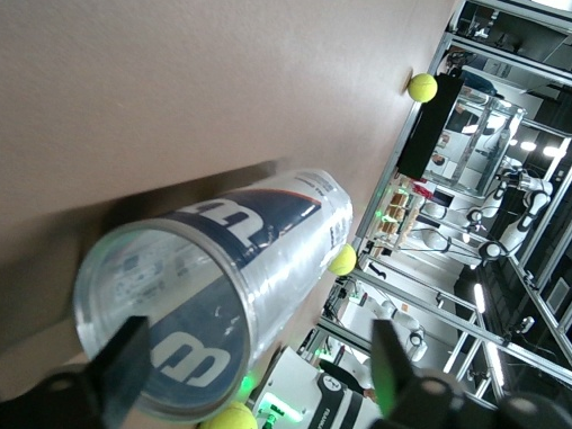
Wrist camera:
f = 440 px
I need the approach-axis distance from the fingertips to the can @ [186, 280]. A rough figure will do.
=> 3 cm
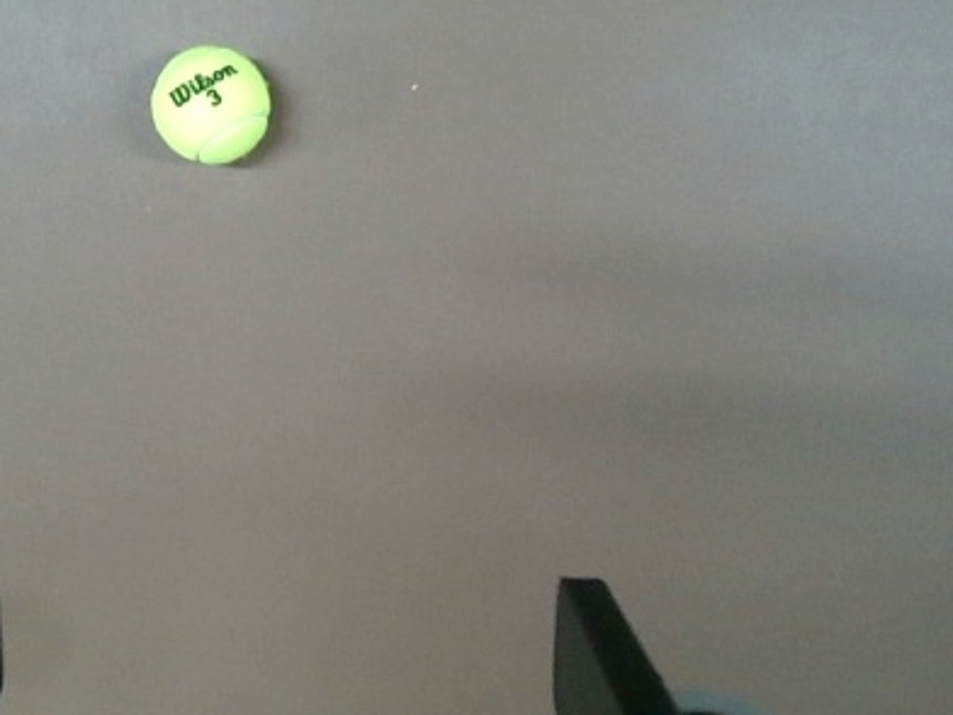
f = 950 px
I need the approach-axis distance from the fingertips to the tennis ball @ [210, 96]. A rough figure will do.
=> 38 cm
